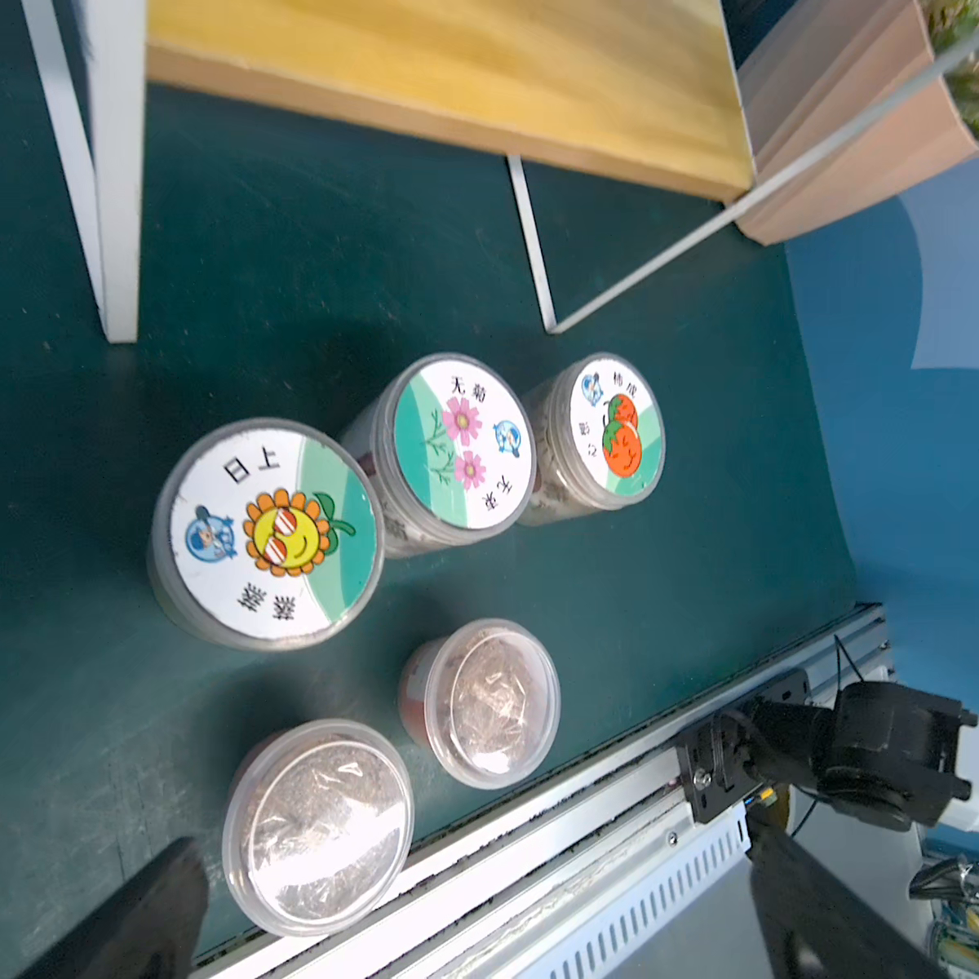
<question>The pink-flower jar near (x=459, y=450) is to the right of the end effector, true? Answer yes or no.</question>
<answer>No</answer>
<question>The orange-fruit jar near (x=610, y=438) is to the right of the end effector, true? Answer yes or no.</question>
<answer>Yes</answer>
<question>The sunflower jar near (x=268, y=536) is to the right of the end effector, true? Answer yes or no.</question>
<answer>No</answer>
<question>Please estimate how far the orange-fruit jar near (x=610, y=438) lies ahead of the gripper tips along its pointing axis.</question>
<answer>About 237mm</answer>
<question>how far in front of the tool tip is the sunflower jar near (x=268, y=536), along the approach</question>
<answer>About 117mm</answer>
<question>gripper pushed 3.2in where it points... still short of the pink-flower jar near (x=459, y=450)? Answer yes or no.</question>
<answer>Yes</answer>
